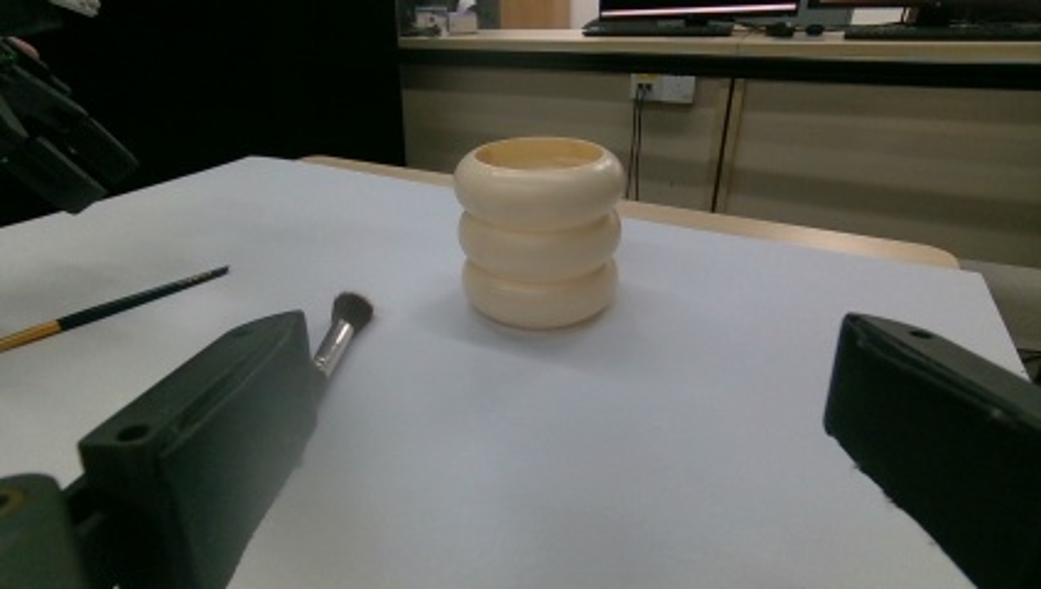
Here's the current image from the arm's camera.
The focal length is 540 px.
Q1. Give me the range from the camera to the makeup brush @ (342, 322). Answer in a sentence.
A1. The scene depth at the makeup brush @ (342, 322) is 32.2 centimeters.

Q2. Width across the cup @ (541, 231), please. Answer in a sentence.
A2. Edge to edge, the cup @ (541, 231) spans 9.6 centimeters.

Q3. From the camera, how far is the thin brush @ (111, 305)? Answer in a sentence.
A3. The distance from the camera to the thin brush @ (111, 305) is 36.8 centimeters.

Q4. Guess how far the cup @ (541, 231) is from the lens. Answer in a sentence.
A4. The z-distance from the camera to the cup @ (541, 231) is 29.7 centimeters.

